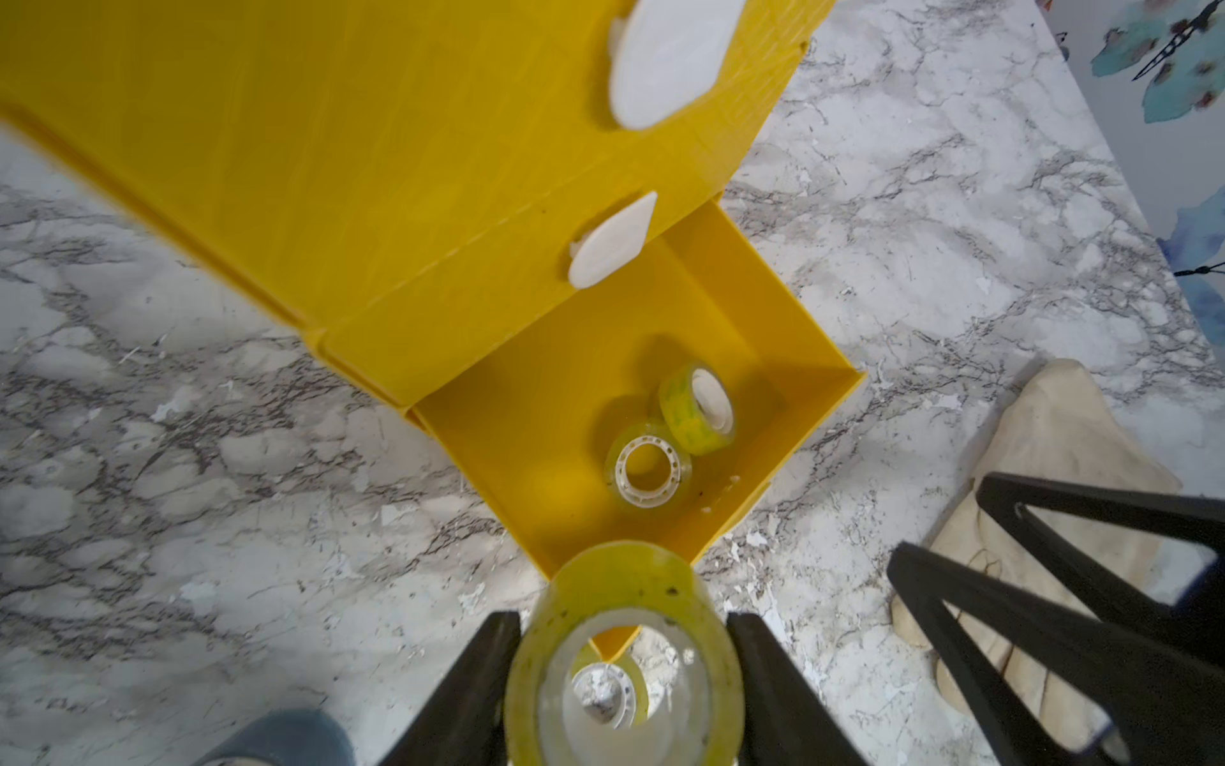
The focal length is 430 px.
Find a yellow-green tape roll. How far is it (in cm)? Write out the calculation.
Pixel: (695, 403)
Edges: (678, 371), (717, 449)
Span in the image = √((717 − 678)² + (449 − 371)²) = 87 px
Actual span ≈ 4.3 cm
Depth = focal length × actual span / span in the image = 430 × 4.3 / 87 = 21.3 cm
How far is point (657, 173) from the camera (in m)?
0.142
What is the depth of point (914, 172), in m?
0.360
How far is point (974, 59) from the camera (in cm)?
41.1
